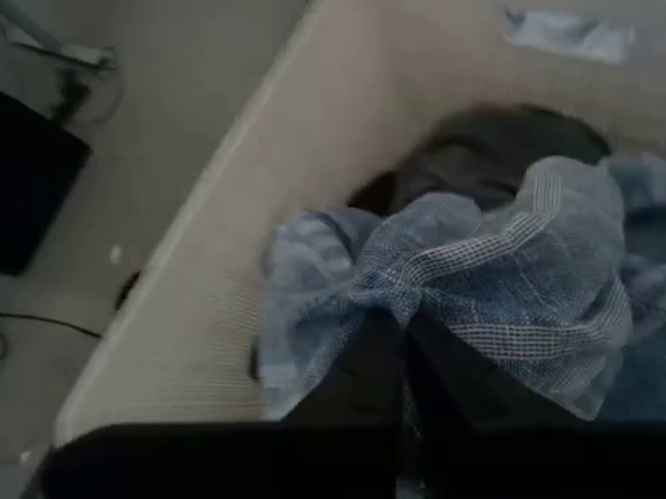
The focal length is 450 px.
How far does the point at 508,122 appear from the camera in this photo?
321mm

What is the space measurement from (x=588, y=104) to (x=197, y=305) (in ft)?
0.990

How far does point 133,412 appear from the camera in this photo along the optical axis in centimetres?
28.6

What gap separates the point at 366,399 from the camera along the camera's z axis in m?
0.064

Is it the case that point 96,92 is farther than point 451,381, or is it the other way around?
point 96,92

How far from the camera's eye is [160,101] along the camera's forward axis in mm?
2089

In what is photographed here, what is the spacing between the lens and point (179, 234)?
10.70 inches

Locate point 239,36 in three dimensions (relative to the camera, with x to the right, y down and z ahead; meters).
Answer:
(-0.416, -0.954, 2.043)

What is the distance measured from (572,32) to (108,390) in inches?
13.74

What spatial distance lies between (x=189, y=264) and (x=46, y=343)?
1.902 m

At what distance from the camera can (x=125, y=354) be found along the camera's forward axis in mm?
268

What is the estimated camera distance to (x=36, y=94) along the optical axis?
2393 millimetres

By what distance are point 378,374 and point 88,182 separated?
2306 millimetres

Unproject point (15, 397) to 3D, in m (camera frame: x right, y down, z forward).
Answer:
(-1.214, 0.569, 1.791)

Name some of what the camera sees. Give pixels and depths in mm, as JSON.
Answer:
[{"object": "dark garment", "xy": [500, 139], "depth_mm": 318}]

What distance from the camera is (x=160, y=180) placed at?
192.8 centimetres

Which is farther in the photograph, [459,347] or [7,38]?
[7,38]

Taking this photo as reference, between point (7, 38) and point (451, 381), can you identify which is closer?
point (451, 381)
